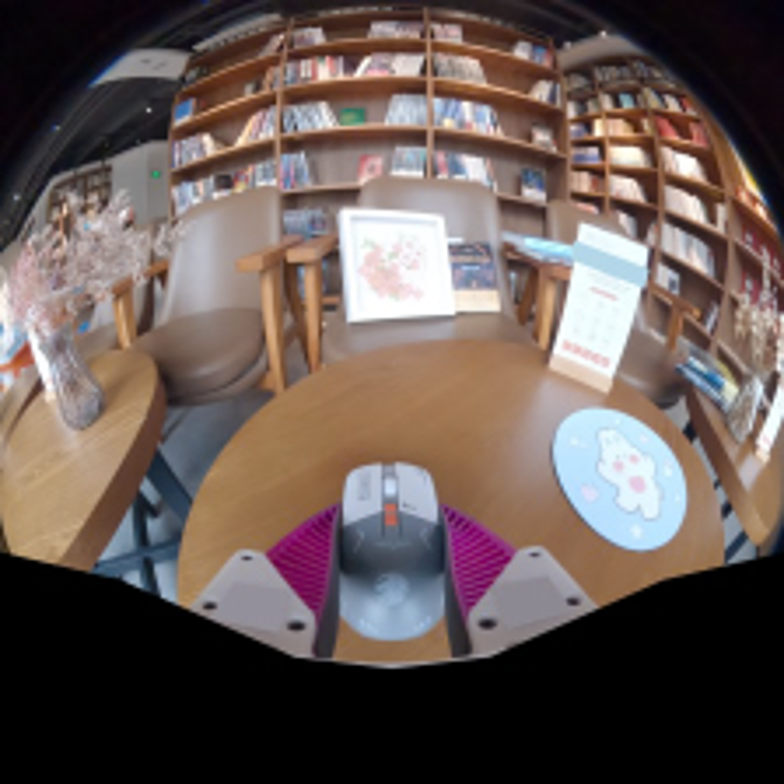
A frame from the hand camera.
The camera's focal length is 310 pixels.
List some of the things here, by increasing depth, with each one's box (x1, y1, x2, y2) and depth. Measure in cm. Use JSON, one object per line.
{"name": "round blue mouse pad", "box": [553, 410, 686, 550], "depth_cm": 24.7}
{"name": "white desk calendar", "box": [550, 224, 648, 392], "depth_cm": 29.5}
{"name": "white picture frame", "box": [340, 210, 455, 322], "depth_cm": 72.7}
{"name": "brown leather chair", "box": [116, 186, 301, 406], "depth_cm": 74.1}
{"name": "book", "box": [448, 242, 500, 312], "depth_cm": 80.4}
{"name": "brown leather chair", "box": [322, 175, 532, 364], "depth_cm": 81.7}
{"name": "book", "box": [522, 168, 546, 203], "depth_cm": 141.7}
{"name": "book", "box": [357, 154, 385, 186], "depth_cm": 151.7}

